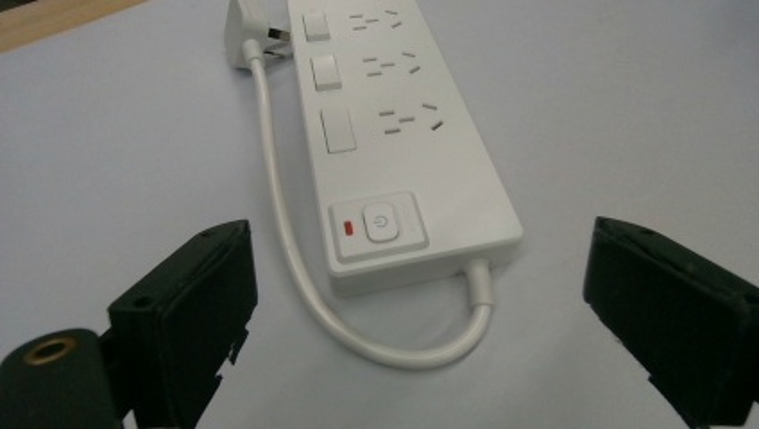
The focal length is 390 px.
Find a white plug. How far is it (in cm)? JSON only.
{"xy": [246, 31], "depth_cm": 22.7}
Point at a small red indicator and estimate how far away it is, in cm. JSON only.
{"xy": [348, 231], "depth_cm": 16.2}
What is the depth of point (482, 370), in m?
0.161
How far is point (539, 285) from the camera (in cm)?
18.1
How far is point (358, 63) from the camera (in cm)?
22.2
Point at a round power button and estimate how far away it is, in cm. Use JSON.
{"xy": [380, 222], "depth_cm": 16.4}
